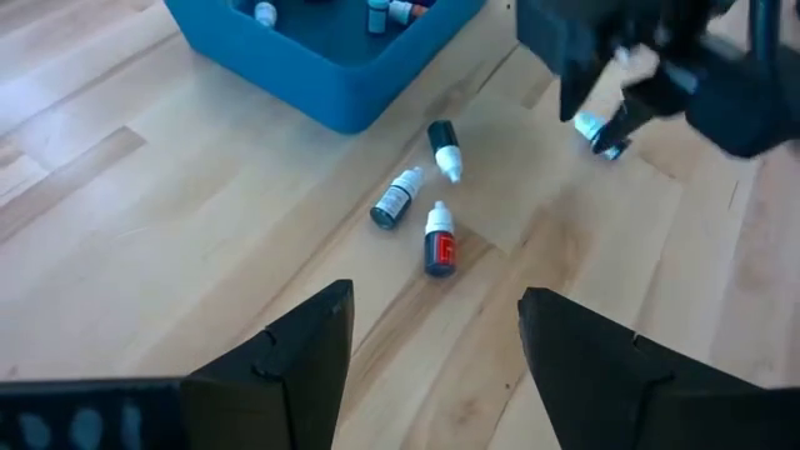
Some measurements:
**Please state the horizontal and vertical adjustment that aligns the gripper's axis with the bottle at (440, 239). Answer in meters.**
0.012m right / 0.036m down

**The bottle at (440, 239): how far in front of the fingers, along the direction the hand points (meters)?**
0.136m

